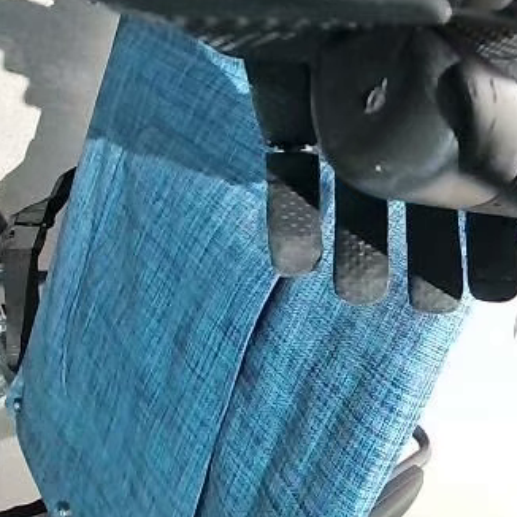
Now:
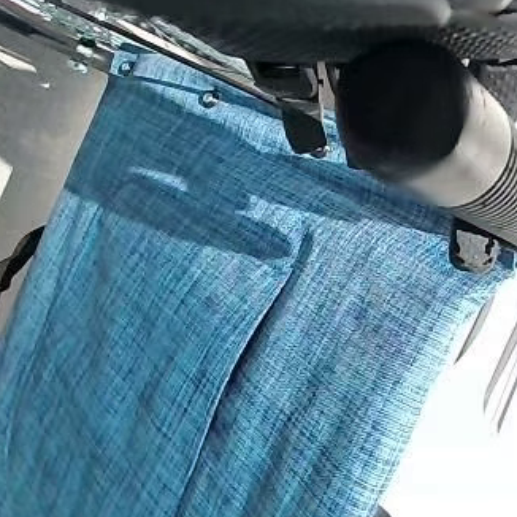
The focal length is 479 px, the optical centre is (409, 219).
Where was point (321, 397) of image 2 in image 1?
[342, 351]
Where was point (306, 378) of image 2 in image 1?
[328, 331]
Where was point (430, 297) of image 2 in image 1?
hidden
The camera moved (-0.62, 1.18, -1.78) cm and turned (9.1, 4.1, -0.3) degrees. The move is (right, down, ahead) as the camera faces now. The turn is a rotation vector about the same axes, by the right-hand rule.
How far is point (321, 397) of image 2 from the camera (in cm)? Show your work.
Match in image 1: (342, 351)
Lens distortion: small
With the camera's turn undone = (342, 351) rotated by (-9.1, -4.1, 0.3) degrees = (300, 439)
Shift in y = 439 - 397 = 42 px
Pixels from centre = 439 - 219 = 220 px
Depth = (focal length · move down - pixels from centre · move ahead) / shift = (479 · 1.18 - 220 · (-1.78)) / 42 = (565.22 - (-391.6)) / 42 = 956.82 / 42 = 22.8 cm
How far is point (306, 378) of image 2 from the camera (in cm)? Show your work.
Match in image 1: (328, 331)
Lens distortion: small
With the camera's turn undone = (328, 331) rotated by (-9.1, -4.1, 0.3) degrees = (286, 417)
Shift in y = 417 - 378 = 39 px
Pixels from centre = 417 - 219 = 198 px
Depth = (focal length · move down - pixels from centre · move ahead) / shift = (479 · 1.18 - 198 · (-1.78)) / 39 = (565.22 - (-352.44)) / 39 = 917.66 / 39 = 23.5 cm
